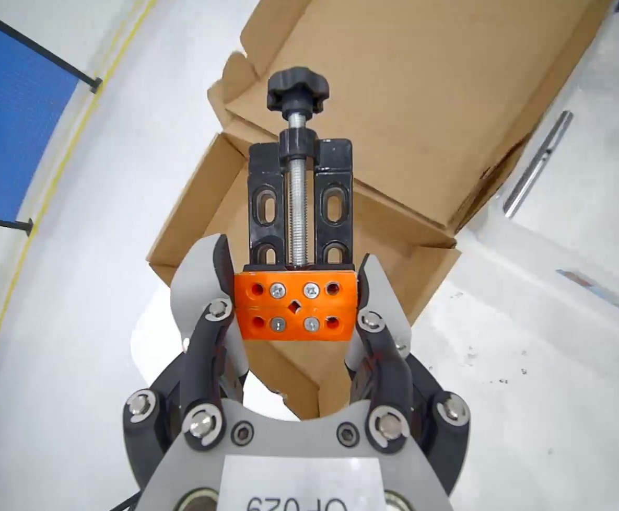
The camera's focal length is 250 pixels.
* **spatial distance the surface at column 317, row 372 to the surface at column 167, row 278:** 23.6 centimetres
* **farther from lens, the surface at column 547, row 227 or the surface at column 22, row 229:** The surface at column 22, row 229
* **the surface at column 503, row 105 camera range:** 23.2 centimetres
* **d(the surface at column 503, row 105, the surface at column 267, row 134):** 24.1 centimetres
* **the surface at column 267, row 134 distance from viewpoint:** 30.0 centimetres
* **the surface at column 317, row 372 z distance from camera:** 30.3 centimetres
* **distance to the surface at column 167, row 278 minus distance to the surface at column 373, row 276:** 22.5 centimetres
